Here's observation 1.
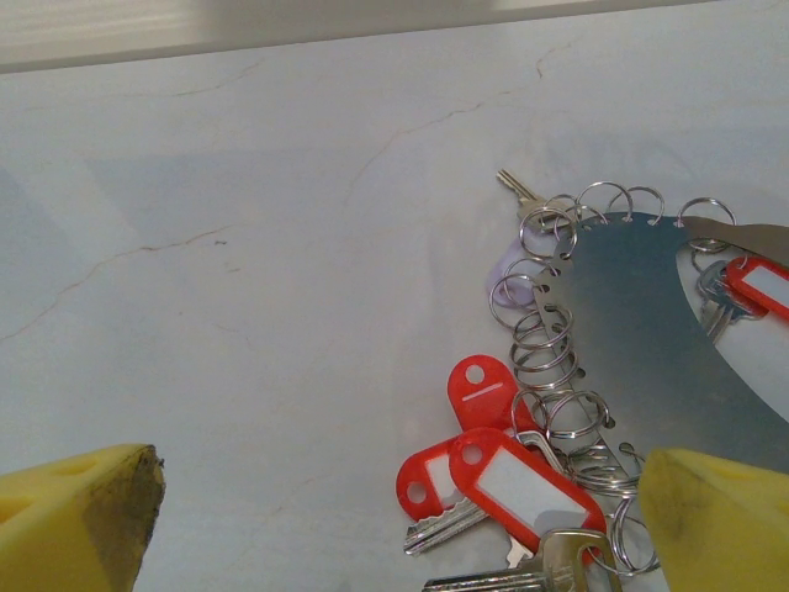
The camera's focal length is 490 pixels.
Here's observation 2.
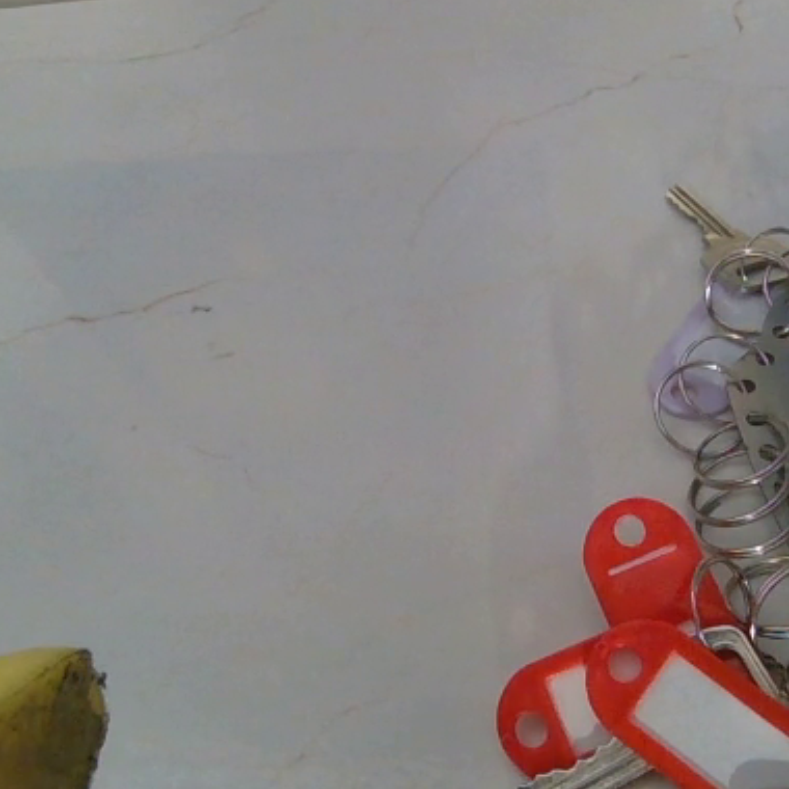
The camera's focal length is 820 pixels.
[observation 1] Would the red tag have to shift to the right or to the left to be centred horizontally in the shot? left
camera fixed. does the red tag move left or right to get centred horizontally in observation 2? left
